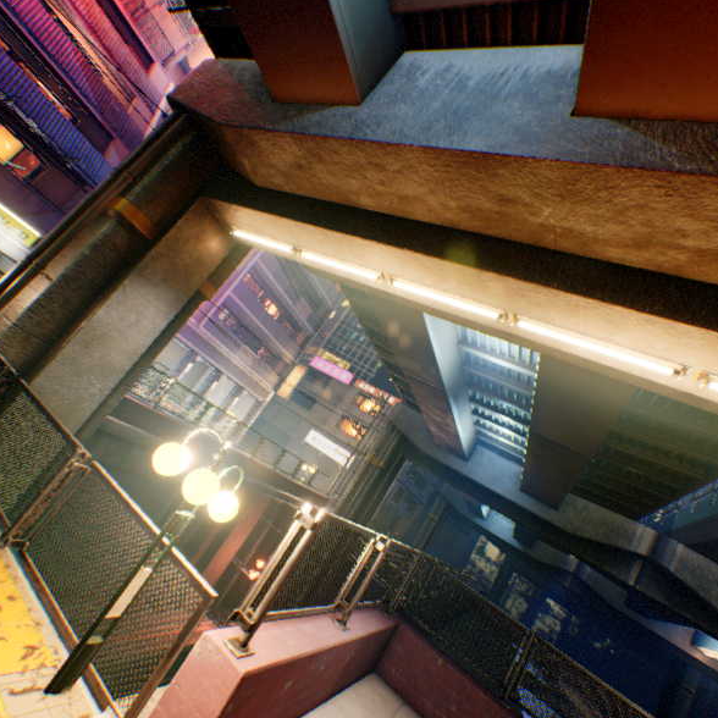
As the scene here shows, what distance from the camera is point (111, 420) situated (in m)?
12.3

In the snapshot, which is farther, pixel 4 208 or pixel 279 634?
pixel 4 208

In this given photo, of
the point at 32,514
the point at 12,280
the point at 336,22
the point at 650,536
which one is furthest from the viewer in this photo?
the point at 650,536

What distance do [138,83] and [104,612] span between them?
90.1 ft

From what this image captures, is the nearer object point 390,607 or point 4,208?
point 390,607

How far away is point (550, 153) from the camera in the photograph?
4.63 m

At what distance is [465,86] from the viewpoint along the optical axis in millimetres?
5810

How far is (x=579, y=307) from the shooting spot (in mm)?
5385

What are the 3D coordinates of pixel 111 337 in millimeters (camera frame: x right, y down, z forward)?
(-5707, -486, 8962)

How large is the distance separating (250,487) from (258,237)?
44.6 feet

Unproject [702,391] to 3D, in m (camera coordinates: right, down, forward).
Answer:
(4.71, 0.45, 5.40)

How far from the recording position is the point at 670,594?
64.7 ft

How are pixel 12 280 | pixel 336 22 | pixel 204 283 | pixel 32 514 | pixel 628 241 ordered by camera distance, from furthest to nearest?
pixel 204 283 → pixel 12 280 → pixel 336 22 → pixel 628 241 → pixel 32 514

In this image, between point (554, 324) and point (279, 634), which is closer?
point (279, 634)

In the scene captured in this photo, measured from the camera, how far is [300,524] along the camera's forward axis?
145 inches

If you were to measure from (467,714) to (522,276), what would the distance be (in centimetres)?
722

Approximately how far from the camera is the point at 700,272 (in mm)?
4691

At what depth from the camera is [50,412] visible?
517 centimetres

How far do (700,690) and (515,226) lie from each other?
352 ft

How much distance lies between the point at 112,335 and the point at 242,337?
23.1 metres

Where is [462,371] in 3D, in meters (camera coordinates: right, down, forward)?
(4.37, 0.56, 16.63)

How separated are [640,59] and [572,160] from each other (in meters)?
1.03

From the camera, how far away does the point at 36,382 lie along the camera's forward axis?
8.07m
